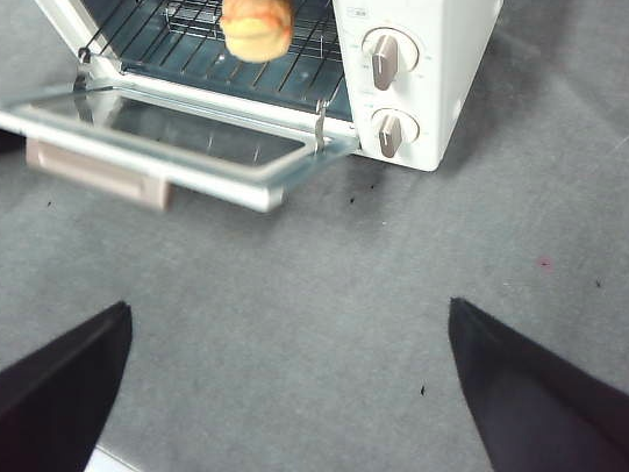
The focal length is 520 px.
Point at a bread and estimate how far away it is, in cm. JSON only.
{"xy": [255, 21], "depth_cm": 37.9}
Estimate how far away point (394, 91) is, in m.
0.359
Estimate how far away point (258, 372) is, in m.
0.396
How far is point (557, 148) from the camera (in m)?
0.441
